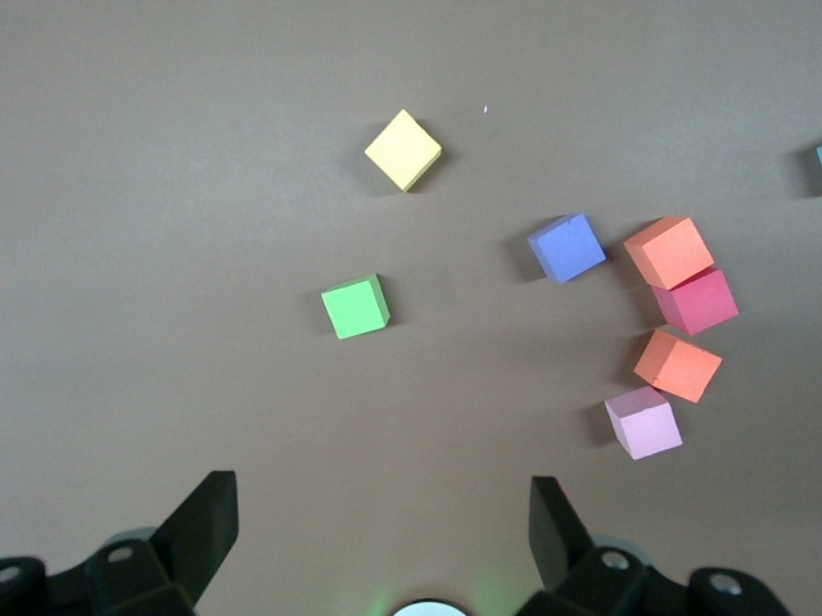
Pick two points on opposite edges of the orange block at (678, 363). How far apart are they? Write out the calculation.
Actual size ≈ 6.2 cm
Edge pixels: (666, 391), (688, 343)
Size in pixels = √((688 − 666)² + (391 − 343)²) = 53 px
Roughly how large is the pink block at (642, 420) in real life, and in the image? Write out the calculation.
Actual size ≈ 7.7 cm
Edge pixels: (633, 392), (653, 453)
Size in pixels = √((653 − 633)² + (453 − 392)²) = 64 px
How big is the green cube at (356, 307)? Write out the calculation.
Actual size ≈ 7.0 cm
Edge pixels: (329, 316), (384, 298)
Size in pixels = √((384 − 329)² + (316 − 298)²) = 58 px
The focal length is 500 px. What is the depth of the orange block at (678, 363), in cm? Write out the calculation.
Depth = focal length × actual size / size in pixels = 500 × 6.2 / 53 = 58.5 cm
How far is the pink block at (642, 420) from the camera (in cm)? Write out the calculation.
Depth = focal length × actual size / size in pixels = 500 × 7.7 / 64 = 60.2 cm
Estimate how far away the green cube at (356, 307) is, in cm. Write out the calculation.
Depth = focal length × actual size / size in pixels = 500 × 7.0 / 58 = 60.3 cm
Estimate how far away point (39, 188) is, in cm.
64.3
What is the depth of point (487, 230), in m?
0.626
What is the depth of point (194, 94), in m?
0.610
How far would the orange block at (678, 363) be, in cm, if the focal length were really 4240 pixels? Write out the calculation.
Depth = focal length × actual size / size in pixels = 4240 × 6.2 / 53 = 496.0 cm
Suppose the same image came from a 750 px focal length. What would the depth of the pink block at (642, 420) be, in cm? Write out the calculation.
Depth = focal length × actual size / size in pixels = 750 × 7.7 / 64 = 90.2 cm
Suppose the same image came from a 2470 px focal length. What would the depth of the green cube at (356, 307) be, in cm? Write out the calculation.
Depth = focal length × actual size / size in pixels = 2470 × 7.0 / 58 = 298.1 cm
